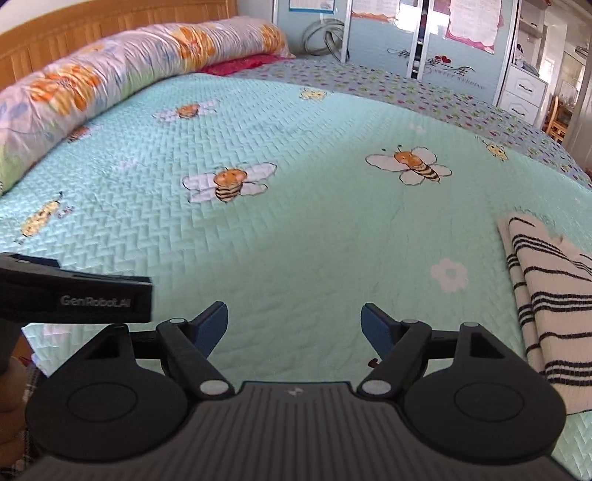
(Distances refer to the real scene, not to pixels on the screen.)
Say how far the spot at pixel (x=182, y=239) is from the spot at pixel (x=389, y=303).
23.6 cm

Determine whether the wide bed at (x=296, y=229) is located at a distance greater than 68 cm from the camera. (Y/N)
N

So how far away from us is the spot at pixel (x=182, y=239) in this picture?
30.2 cm

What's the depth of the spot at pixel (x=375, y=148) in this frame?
48.9 cm

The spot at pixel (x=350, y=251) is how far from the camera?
30.1 cm

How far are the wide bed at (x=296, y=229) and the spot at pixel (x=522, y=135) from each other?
107.9 cm

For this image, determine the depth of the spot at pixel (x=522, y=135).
76.3 cm

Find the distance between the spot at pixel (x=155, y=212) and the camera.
33.5 cm

